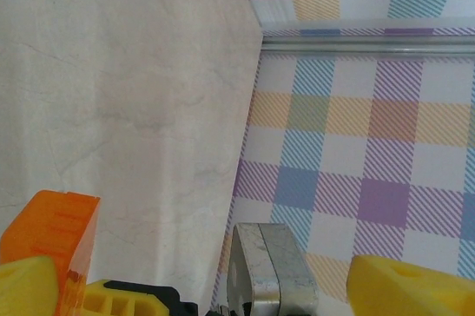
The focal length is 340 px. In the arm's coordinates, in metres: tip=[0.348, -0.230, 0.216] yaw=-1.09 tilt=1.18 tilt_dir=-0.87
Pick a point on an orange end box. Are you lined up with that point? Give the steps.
Orange end box: at (52, 226)
Where the gripper would land, going straight down: (83, 243)
Error right in the picture: about -0.003 m
Error up in the picture: about 0.006 m
Picture right, in the arm's axes = (cos(yaw), sin(yaw)) = (cos(-1.09), sin(-1.09)) = (0.462, -0.887)
Picture up, in the arm's axes = (-sin(yaw), cos(yaw)) = (0.887, 0.462)
Move = error right * picture right + error up * picture up = -0.003 * (0.462, -0.887) + 0.006 * (0.887, 0.462) = (0.004, 0.005) m
Goal = tip + move = (0.348, -0.230) + (0.004, 0.005) = (0.352, -0.225) m
Length of the move = sqrt(0.004^2 + 0.005^2) = 0.006 m
Lined up (within 0.02 m)? 0.006 < 0.02, so yes
